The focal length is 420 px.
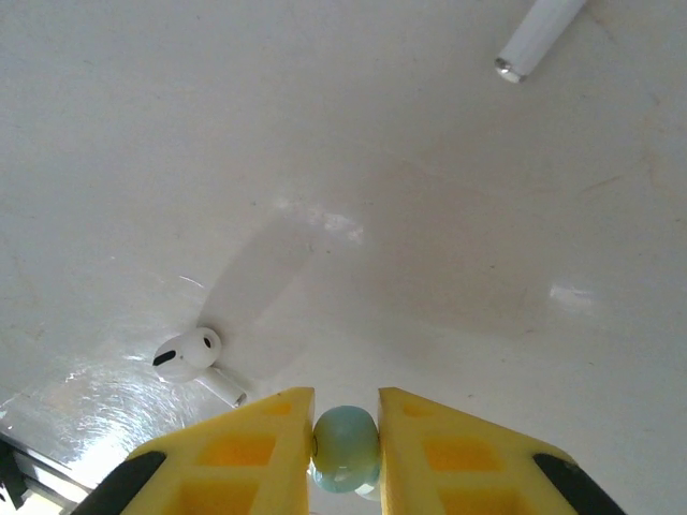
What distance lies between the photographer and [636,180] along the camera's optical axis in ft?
0.251

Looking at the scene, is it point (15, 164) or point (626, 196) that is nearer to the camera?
point (626, 196)

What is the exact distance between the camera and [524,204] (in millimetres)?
85

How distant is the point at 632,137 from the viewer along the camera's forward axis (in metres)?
0.074

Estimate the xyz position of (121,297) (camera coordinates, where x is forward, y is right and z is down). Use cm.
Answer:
(14.7, -7.7, 1.4)

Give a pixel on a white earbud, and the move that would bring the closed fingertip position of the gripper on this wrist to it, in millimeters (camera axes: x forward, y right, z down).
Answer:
(188, 356), offset (37, -49, -3)

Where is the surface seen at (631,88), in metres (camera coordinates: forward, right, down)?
(0.071, 0.049, -0.029)

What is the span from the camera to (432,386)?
0.383 feet

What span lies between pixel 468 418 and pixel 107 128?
0.114 meters

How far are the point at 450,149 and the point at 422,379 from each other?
64 mm

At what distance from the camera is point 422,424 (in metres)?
0.073

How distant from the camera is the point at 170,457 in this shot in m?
0.062

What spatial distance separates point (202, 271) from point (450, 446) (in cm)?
8.7

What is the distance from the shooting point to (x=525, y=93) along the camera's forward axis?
0.076m

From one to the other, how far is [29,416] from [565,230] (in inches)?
10.70

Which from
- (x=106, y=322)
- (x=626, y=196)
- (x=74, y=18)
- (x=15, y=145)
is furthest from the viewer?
(x=106, y=322)

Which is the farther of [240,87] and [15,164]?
[15,164]

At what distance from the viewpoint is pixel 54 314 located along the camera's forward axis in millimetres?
167
